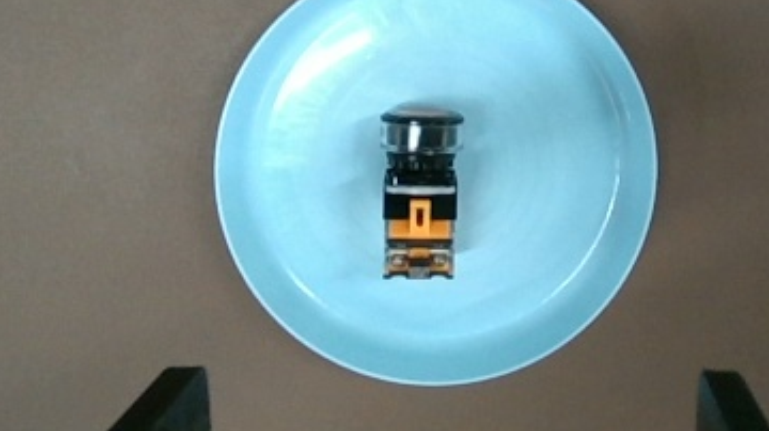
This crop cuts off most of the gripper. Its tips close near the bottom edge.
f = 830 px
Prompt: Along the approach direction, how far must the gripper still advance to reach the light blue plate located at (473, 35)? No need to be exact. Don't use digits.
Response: Twenty centimetres

